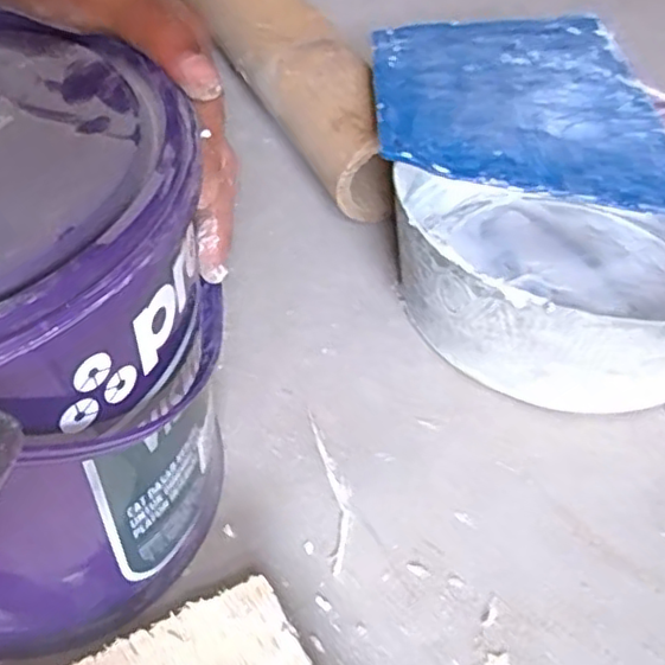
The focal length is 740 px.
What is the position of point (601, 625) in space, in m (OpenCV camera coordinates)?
(0.102, 0.116, 0.322)

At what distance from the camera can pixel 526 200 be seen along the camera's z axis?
48.5 centimetres

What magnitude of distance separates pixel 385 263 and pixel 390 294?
25 millimetres

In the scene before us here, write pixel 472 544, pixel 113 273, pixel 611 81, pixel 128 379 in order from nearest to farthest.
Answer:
pixel 113 273, pixel 128 379, pixel 472 544, pixel 611 81

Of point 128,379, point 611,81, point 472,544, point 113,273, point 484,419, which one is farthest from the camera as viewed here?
point 611,81

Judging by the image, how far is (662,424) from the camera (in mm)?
391

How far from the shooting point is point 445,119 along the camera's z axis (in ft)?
1.307

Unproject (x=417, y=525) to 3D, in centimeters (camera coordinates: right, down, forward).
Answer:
(3.4, 8.6, 34.5)

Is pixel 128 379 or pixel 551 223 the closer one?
pixel 128 379

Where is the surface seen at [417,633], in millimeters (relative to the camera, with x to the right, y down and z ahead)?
(31, 122, 315)

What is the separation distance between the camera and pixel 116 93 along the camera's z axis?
226 millimetres

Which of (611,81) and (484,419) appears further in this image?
(611,81)

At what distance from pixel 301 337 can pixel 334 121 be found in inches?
5.26

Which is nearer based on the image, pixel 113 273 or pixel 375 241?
pixel 113 273

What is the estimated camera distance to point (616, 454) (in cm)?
37.5

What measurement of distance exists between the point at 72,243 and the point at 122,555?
0.463ft

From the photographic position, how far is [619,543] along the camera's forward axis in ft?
1.130

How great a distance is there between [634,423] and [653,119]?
160 millimetres

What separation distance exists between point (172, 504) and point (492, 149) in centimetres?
23.3

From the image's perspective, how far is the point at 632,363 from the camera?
0.350m

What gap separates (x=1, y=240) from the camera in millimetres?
179

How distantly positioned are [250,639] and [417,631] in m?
0.073

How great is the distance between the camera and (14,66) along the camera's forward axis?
23.4 centimetres
